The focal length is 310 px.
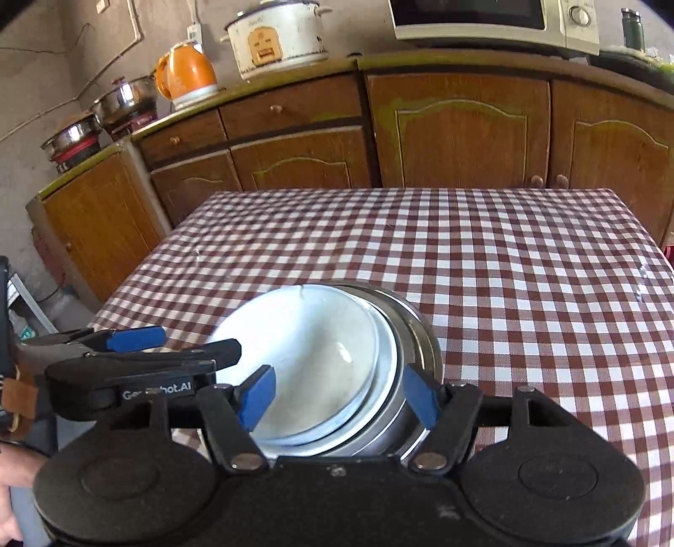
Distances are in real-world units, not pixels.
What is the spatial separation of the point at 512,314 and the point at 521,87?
1.475 feet

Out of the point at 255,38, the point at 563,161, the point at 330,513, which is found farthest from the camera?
the point at 255,38

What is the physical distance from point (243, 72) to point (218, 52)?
51.3cm

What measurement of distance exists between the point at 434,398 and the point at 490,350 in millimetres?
200

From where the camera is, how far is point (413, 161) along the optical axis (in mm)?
601

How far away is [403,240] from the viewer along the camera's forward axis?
41.0cm

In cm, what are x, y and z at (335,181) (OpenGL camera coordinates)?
(-0.8, 26.5, -71.0)

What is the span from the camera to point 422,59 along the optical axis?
1.455 feet

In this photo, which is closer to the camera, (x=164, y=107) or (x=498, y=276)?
(x=498, y=276)

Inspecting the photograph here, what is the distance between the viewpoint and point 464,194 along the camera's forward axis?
484mm

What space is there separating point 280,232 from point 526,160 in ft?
1.625

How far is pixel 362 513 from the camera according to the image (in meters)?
0.043

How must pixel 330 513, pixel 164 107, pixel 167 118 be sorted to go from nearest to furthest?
pixel 330 513 → pixel 167 118 → pixel 164 107

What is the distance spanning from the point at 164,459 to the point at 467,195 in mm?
535

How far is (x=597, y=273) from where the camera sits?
29.0 centimetres

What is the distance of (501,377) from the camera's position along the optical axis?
0.782ft

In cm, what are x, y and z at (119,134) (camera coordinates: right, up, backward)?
(-84.0, 61.4, -86.5)

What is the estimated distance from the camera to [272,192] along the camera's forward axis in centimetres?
63.7

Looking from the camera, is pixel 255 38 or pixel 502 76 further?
pixel 255 38

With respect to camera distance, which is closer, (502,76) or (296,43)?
(502,76)

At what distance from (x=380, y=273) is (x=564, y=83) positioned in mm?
515

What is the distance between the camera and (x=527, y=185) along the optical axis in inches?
21.02

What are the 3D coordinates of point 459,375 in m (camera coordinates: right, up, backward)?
(0.104, -0.070, -0.250)
